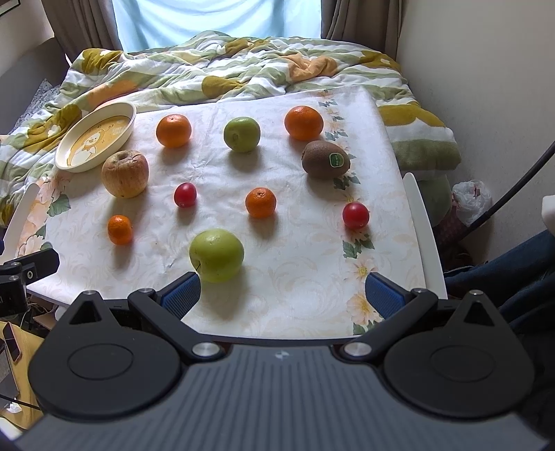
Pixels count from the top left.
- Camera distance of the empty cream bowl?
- It's roughly 15.8 inches from the lens.
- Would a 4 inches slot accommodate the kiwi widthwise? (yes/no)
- Yes
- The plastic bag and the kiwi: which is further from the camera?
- Probably the plastic bag.
